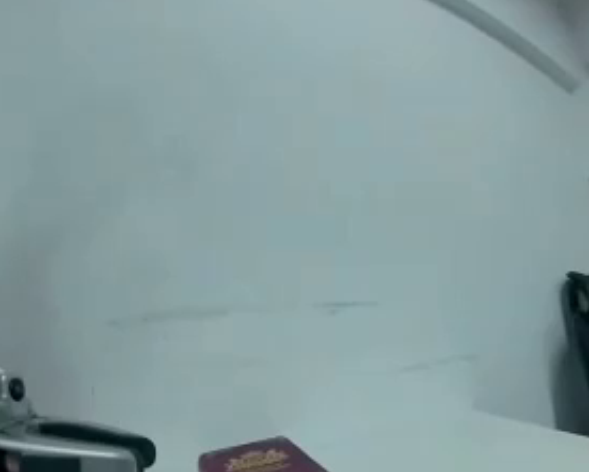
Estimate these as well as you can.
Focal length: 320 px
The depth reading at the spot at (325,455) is 50 cm.
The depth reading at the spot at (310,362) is 61 cm.
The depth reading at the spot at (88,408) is 49 cm.
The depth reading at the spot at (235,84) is 75 cm.
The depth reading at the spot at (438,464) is 40 cm.
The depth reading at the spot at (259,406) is 56 cm.
